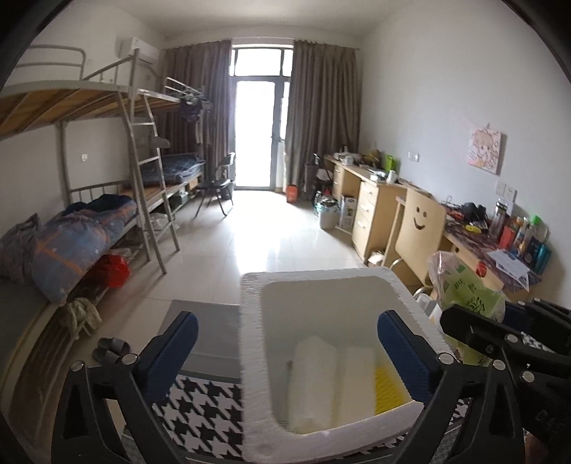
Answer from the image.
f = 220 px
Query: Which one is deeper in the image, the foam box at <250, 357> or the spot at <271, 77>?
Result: The spot at <271, 77>.
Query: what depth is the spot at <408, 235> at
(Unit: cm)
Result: 114.2 centimeters.
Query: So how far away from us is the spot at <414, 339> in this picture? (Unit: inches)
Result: 3.1 inches.
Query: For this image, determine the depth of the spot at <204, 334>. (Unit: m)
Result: 0.329 meters.
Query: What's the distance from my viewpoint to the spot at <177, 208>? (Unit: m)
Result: 2.570 meters.
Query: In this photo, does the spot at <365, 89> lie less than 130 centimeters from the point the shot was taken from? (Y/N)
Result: N.
